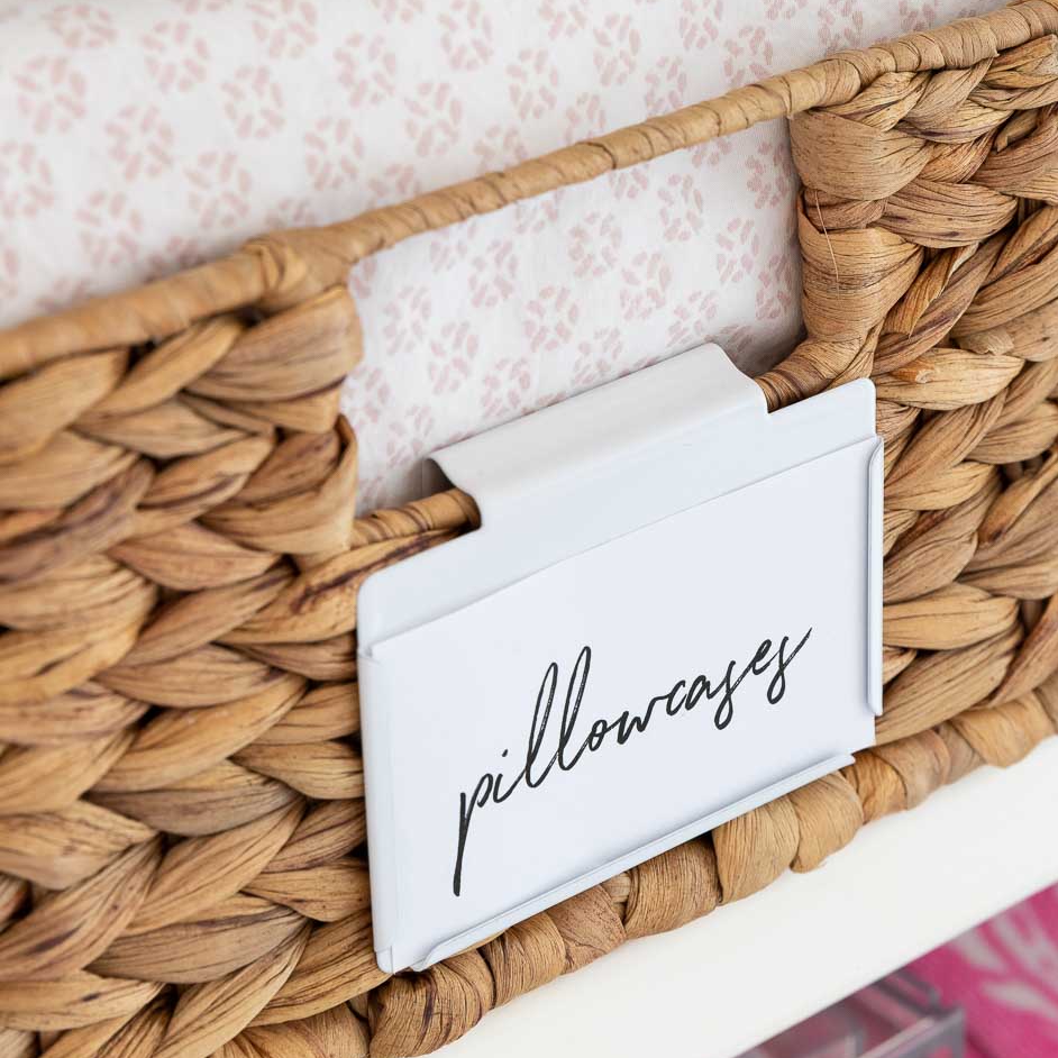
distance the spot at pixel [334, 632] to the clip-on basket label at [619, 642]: 42 millimetres
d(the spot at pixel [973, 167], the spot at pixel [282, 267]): 102 millimetres
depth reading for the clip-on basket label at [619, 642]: 402 millimetres
